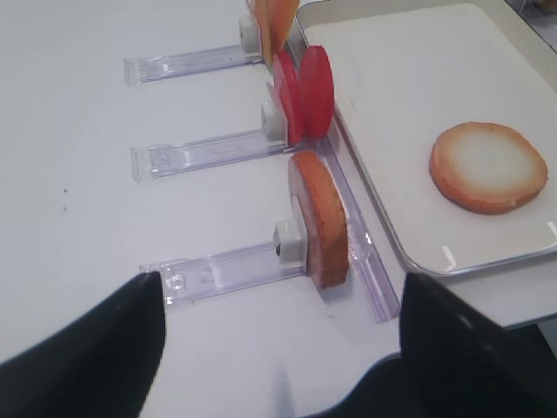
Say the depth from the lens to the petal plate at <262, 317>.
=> Petal plate not visible.
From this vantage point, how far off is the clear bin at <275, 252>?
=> Not visible.
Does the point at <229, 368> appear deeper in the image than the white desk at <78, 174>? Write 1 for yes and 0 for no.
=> 0
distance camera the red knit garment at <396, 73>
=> No red knit garment in this image.
